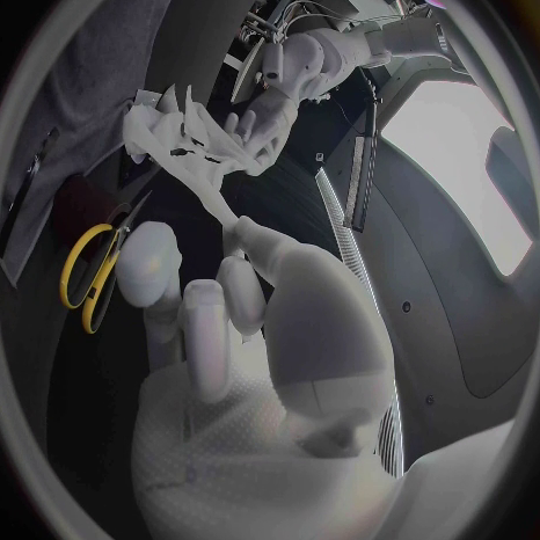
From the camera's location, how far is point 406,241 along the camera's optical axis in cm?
115.5

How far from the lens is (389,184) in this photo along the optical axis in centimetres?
138.9

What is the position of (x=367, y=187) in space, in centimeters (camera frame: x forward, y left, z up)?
(57.5, -43.3, 29.2)

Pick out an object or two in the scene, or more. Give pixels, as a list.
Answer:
- mask [183,147]
- scissors [90,263]

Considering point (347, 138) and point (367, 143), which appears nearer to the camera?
point (367, 143)

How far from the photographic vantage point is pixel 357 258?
67.08 inches

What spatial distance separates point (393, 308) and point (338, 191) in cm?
164.6

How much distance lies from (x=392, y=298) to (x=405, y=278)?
19.3cm

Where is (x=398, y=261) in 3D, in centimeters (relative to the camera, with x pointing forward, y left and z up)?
(121.5, -123.8, 6.5)

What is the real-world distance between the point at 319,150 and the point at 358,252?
5.613ft

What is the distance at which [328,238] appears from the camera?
6.342 ft

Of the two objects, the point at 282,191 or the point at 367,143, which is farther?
the point at 282,191

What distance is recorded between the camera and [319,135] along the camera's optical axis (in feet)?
7.338

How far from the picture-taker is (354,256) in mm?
1758

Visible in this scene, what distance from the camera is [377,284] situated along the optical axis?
1401 mm

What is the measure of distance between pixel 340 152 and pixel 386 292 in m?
2.071

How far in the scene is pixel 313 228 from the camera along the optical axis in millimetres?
1786
